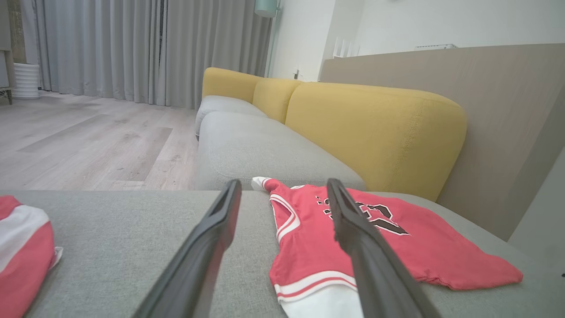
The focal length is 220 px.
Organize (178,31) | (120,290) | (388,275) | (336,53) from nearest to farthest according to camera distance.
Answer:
(388,275) → (120,290) → (336,53) → (178,31)

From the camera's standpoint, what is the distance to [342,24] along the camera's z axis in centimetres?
176.7

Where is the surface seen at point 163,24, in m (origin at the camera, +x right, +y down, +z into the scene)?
(-1.620, -1.969, 2.855)

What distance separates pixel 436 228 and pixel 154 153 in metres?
1.61

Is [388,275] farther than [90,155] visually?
No

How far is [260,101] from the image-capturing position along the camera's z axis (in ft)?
7.66

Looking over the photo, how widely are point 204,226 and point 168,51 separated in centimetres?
370.3

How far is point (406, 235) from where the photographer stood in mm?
365

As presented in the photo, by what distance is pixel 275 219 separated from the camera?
1.049ft

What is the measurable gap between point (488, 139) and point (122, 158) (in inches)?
71.12

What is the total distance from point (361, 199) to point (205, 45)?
3.50 metres

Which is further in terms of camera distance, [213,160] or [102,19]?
[102,19]

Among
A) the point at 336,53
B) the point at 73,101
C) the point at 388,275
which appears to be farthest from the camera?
the point at 73,101

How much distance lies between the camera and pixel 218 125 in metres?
1.07

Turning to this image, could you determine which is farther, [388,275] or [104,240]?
[104,240]

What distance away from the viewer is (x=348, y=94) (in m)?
1.03

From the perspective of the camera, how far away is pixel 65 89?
2.69m

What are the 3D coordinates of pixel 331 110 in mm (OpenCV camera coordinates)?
(257, -307, 1121)

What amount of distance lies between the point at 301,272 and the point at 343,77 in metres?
1.61

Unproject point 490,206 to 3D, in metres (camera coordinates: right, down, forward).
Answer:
(0.734, 0.133, 0.728)

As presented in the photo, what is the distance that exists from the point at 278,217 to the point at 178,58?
352.9 cm

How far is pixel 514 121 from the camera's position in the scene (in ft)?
2.22

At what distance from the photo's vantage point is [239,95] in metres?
2.66
